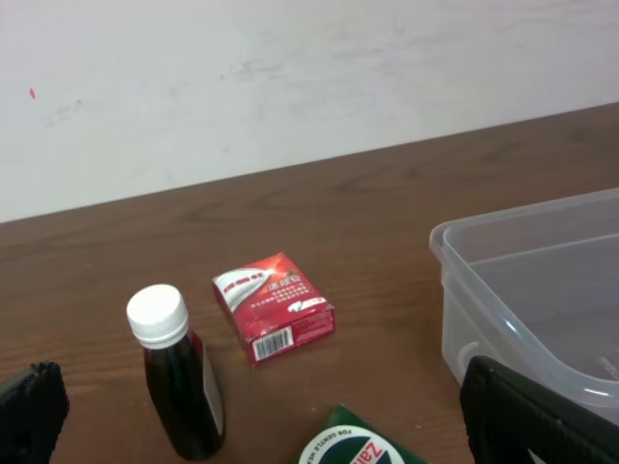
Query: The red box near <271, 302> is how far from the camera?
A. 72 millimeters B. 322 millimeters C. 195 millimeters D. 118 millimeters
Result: B
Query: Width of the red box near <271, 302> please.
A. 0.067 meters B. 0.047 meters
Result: A
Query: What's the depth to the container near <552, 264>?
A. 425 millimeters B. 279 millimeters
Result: B
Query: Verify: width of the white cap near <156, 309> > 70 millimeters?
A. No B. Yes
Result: A
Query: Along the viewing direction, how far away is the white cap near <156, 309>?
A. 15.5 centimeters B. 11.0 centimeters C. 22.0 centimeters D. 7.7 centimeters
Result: C
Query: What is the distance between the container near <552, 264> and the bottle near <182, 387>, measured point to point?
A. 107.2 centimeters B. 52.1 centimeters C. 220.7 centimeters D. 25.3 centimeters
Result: D
